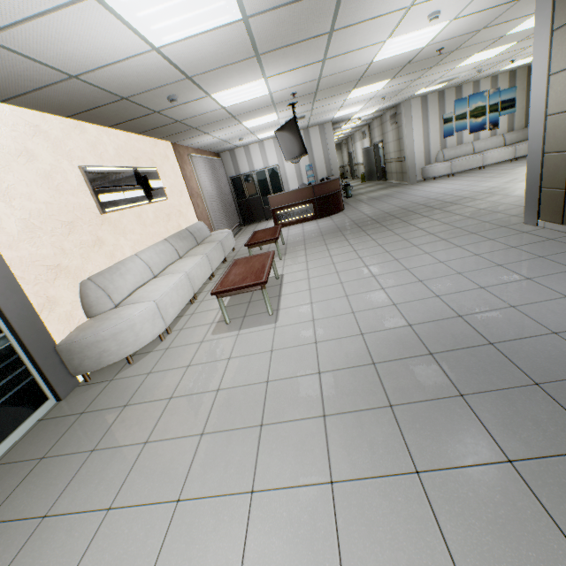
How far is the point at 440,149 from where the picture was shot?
12.1 metres

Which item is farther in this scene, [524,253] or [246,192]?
[246,192]

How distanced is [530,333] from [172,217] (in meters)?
6.90

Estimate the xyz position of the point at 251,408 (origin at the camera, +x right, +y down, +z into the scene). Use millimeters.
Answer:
(-269, 1074, 2428)

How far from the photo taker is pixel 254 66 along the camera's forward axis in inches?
163

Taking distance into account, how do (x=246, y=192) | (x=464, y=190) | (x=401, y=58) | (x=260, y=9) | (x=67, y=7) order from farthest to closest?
(x=246, y=192) > (x=464, y=190) > (x=401, y=58) > (x=260, y=9) > (x=67, y=7)

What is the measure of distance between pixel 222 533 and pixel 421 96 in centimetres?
1459

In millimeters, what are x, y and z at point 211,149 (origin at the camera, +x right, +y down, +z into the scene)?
(-2753, -5148, 10945)

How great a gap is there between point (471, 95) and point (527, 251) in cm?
1115

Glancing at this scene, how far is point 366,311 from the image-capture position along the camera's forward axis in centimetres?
344

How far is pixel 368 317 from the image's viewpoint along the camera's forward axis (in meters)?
3.32

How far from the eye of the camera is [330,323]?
340 cm

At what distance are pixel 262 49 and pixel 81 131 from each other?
123 inches

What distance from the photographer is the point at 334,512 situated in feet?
5.10

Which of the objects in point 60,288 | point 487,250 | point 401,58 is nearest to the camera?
point 60,288

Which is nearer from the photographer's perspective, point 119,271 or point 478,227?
point 119,271

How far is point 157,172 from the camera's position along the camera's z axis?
659 centimetres

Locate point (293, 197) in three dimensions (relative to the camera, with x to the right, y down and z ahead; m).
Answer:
(0.35, -2.97, 9.85)

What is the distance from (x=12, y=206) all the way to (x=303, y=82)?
5.17 metres

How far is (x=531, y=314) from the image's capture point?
2.66 meters

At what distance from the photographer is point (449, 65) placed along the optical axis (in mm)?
7285

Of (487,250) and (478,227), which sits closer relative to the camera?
(487,250)

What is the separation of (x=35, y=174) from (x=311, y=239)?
18.4ft
